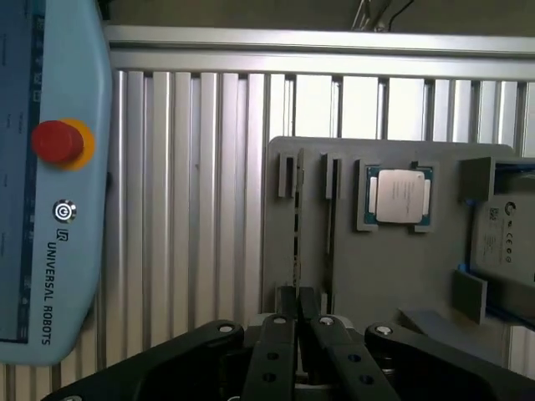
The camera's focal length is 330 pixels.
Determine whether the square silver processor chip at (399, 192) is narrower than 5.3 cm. yes
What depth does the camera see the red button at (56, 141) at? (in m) approx. 0.218 m
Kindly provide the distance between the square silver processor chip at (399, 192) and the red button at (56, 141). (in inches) approx. 10.0 in
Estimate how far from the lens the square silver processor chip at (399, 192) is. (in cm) approx. 26.1 cm
